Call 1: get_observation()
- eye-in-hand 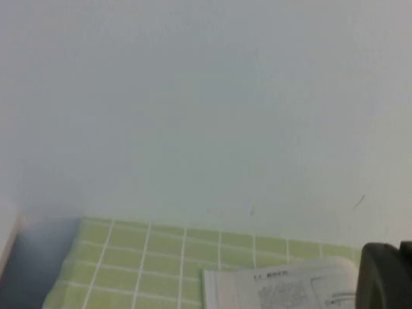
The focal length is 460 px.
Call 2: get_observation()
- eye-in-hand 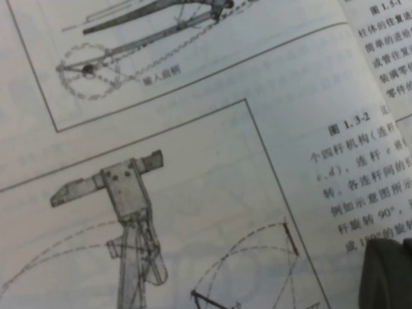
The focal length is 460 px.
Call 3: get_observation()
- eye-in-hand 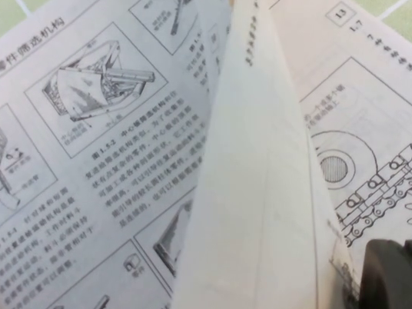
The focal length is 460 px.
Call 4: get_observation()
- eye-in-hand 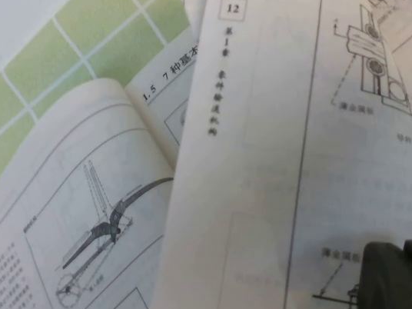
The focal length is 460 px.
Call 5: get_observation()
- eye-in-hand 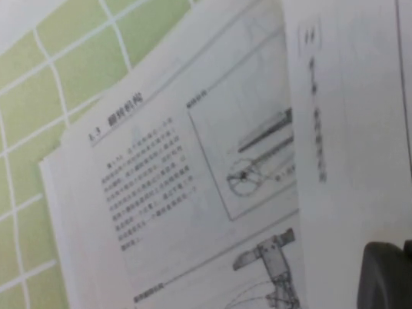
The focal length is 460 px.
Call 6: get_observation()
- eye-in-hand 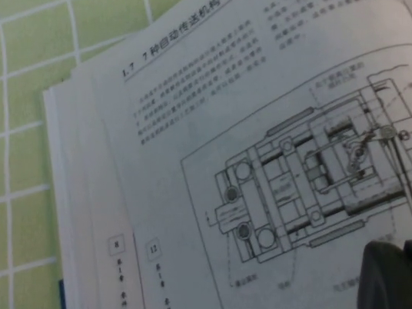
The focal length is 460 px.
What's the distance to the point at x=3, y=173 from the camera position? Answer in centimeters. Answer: 27
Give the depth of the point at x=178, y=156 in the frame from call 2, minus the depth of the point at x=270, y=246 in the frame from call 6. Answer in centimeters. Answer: -6
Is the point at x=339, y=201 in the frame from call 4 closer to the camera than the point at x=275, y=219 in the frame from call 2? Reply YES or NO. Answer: NO
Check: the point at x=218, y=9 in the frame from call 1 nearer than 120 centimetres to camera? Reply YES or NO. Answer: YES
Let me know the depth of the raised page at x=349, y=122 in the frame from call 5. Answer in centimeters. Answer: 15
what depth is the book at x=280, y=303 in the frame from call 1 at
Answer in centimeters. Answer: 50
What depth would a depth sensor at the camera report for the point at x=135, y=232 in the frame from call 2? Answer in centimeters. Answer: 12
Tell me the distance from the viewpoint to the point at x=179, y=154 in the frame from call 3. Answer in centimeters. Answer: 18
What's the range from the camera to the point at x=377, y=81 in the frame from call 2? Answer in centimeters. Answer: 15
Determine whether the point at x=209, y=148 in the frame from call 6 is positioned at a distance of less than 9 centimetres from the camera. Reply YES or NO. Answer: NO
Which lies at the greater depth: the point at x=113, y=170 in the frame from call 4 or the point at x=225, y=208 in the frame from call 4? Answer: point at x=113, y=170 in the frame from call 4
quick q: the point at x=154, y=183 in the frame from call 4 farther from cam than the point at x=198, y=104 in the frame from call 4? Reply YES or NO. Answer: YES
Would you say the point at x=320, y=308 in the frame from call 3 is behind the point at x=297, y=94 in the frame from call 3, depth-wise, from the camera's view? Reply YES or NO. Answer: NO
